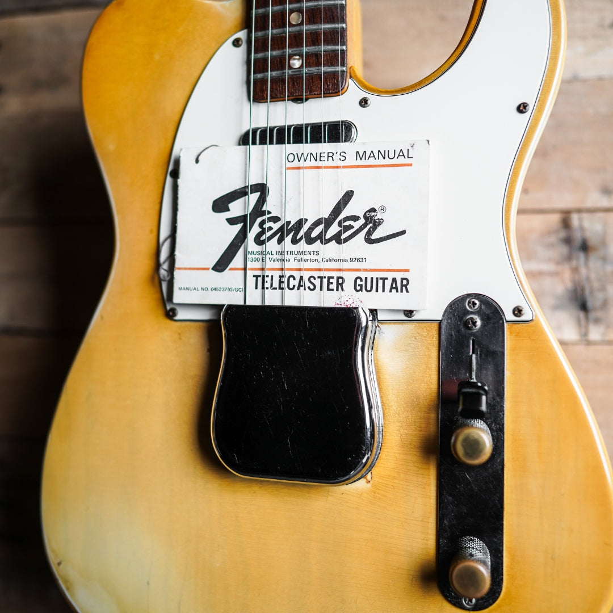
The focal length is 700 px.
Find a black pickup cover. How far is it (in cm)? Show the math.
Location: (297, 394)
Edges: (289, 307), (307, 481)
Span in pixels = sqrt((307 - 289)**2 + (481 - 307)**2) = 175 px
Actual span ~ 9.1 cm
Distance from the camera = focal length * actual span / span in pixels = 700 * 9.1 / 175 = 36.4 cm
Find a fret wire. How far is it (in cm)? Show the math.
Location: (301, 51)
Edges: (253, 57), (346, 47)
Span in pixels = sqrt((346 - 253)**2 + (57 - 47)**2) = 94 px
Actual span ~ 5.3 cm
Distance from the camera = focal length * actual span / span in pixels = 700 * 5.3 / 94 = 39.5 cm
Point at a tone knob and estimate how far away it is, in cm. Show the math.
Location: (470, 569)
Edges: (470, 599), (471, 536)
Span in pixels = sqrt((471 - 470)**2 + (599 - 536)**2) = 63 px
Actual span ~ 3.0 cm
Distance from the camera = focal length * actual span / span in pixels = 700 * 3.0 / 63 = 33.3 cm
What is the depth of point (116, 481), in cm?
39.1
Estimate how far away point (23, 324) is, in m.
0.533
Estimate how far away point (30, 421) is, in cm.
52.4
